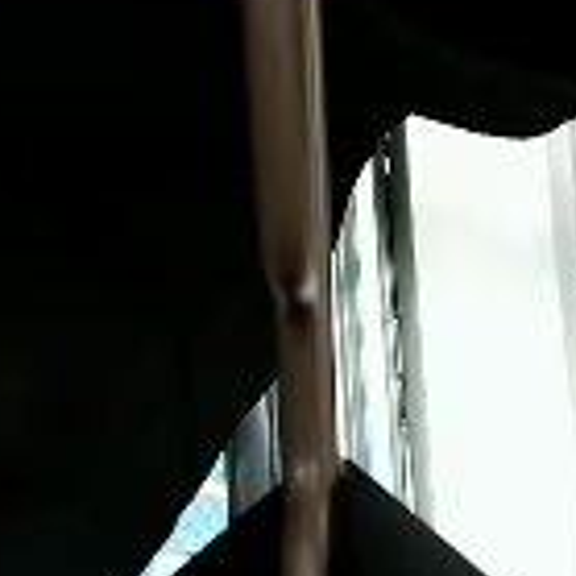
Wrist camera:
- what is distance of the point at (416,213) to the camera
(A) 176 cm (B) 37 cm (C) 81 cm
- B
- How far away from the viewer does the point at (254,453) sit?
(A) 33 cm (B) 12 cm (C) 20 cm (D) 7 cm
- A
- Check whether the distance from the camera to the point at (387,292) is below 60 cm.
(A) Yes (B) No
- A
- Depth of the point at (404,470) from the viewer?
(A) 5 cm (B) 9 cm (C) 35 cm (D) 18 cm
- C
- Tell me the distance from the viewpoint to the point at (416,416).
(A) 36 cm (B) 73 cm
- A
